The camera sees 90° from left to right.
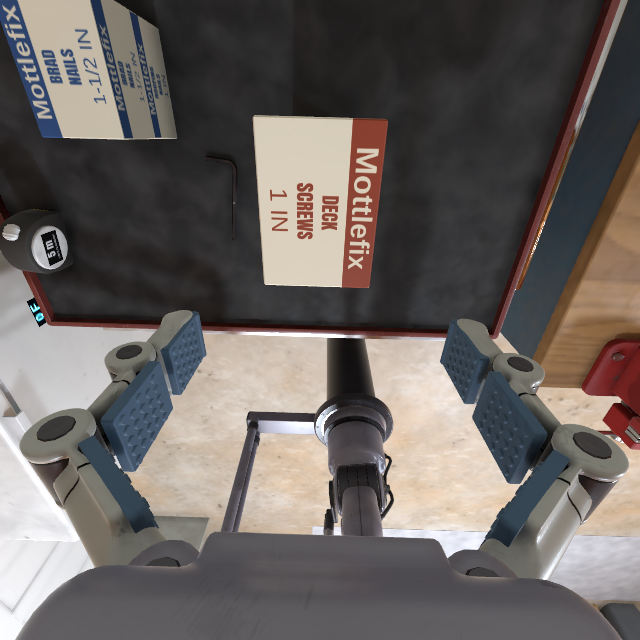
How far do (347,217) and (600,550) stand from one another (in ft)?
12.843

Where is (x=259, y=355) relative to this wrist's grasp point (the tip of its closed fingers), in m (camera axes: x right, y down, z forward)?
(-0.327, 0.184, 1.566)

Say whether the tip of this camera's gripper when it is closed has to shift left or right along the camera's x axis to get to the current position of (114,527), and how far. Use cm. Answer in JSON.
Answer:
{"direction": "left", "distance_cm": 4.2}

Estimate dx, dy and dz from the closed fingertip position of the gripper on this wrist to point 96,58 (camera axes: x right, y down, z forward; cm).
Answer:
(-17.0, -20.5, 10.0)

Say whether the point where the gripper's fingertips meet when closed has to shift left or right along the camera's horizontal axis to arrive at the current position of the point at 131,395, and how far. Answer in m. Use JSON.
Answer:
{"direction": "left", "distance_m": 0.056}

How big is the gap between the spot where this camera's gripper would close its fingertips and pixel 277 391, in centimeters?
175.8

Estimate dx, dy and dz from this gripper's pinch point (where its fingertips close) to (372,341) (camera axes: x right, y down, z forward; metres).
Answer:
(0.271, 0.104, 1.506)

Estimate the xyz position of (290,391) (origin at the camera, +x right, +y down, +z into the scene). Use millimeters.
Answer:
(-170, 413, 1831)

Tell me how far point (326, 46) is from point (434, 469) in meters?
2.379

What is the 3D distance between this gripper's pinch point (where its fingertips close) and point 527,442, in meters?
0.081

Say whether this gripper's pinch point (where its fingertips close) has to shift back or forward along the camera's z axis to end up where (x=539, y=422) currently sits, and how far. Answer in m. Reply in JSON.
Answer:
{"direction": "back", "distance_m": 0.050}

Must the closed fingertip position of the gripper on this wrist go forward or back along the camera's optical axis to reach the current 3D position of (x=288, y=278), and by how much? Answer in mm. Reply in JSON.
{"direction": "forward", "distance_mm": 68}

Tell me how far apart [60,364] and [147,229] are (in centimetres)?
82.3

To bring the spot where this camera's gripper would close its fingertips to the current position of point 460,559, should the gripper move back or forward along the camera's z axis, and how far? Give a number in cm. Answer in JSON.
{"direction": "back", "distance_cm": 8.3}

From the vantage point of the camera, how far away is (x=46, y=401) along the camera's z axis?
3.004 feet

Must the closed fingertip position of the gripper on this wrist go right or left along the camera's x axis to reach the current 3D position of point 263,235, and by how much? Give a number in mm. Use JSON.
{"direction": "left", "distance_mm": 36}

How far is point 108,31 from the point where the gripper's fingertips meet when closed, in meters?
0.299

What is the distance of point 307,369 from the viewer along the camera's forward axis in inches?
68.79

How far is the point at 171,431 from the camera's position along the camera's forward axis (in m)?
2.022

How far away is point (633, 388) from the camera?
57.1 cm
